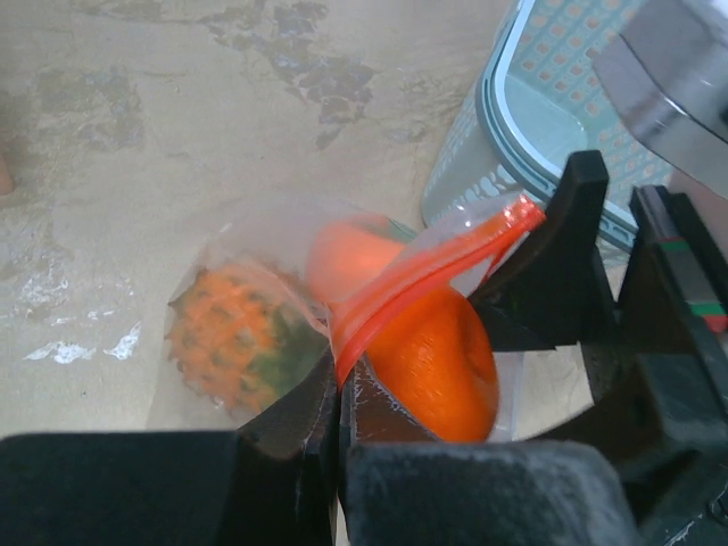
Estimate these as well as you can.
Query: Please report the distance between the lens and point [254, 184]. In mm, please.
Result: 385 mm
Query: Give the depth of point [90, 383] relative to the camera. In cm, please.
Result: 31.0 cm
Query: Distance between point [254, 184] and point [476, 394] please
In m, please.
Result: 0.291 m
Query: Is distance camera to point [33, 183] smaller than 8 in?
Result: nope
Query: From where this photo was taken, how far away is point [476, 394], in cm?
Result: 16.1 cm
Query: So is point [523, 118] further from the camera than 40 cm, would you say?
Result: yep
